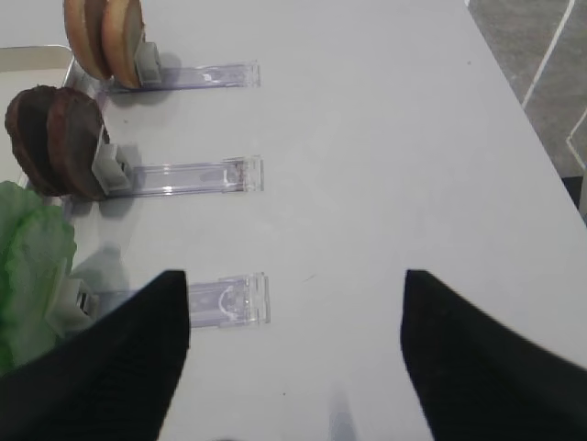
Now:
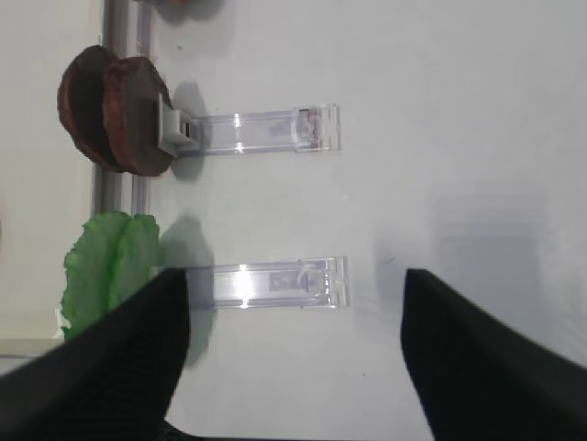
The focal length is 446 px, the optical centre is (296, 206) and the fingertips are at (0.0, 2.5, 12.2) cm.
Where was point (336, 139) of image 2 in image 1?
[259, 182]
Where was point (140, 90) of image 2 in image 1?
[83, 121]
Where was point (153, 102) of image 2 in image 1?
[94, 137]
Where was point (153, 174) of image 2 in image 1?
[85, 193]
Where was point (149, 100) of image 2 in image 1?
[90, 134]
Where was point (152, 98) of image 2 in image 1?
[94, 134]
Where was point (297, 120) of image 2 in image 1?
[225, 169]
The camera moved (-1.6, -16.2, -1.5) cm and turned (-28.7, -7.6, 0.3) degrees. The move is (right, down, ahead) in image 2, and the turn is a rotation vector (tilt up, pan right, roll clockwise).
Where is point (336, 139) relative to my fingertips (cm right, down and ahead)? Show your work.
Same point in image 1: (259, 182)
Lens distortion: small
Corrected for the turn = (259, 182) rotated by (28.7, 7.6, -0.3) degrees = (318, -70)
Shift in y = -70 - 139 = -209 px
Pixels from centre = -70 - 206 = -276 px
Depth = (focal length · move down - pixels from centre · move ahead) / shift = (446 · (-16.2) - (-276) · (-1.5)) / (-209) = (-7225.2 - 414) / (-209) = -7639.2 / (-209) = 36.6 cm
Right of the camera = (x - centre x) · depth / focal length = (336 - 296) · 36.6 / 446 = 3.3 cm
Down from the camera = (y - centre y) · depth / focal length = (139 - 206) · 36.6 / 446 = -5.5 cm
From the fingertips = (right, down, depth) - fingertips = (3.3, -5.5, 36.6) - (0.0, 2.5, 12.2) = (3.3, -8.0, 24.4) cm
If I closed now, would that point be between the fingertips? no
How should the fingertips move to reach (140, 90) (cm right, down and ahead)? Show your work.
Same point in image 1: (83, 121)
Lens distortion: small
Corrected for the turn = (83, 121) rotated by (28.7, 7.6, -0.3) degrees = (107, -145)
Shift in y = -145 - 90 = -235 px
Pixels from centre = -145 - 206 = -351 px
Depth = (focal length · move down - pixels from centre · move ahead) / shift = (446 · (-16.2) - (-351) · (-1.5)) / (-235) = (-7225.2 - 526.5) / (-235) = -7751.7 / (-235) = 33.0 cm
Right of the camera ≈ -11.4 cm
Down from the camera ≈ -8.5 cm
From the fingertips = (right, down, depth) - fingertips = (-11.4, -8.5, 33.0) - (0.0, 2.5, 12.2) = (-11.4, -11.0, 20.8) cm
If I closed now, would that point be between the fingertips? no
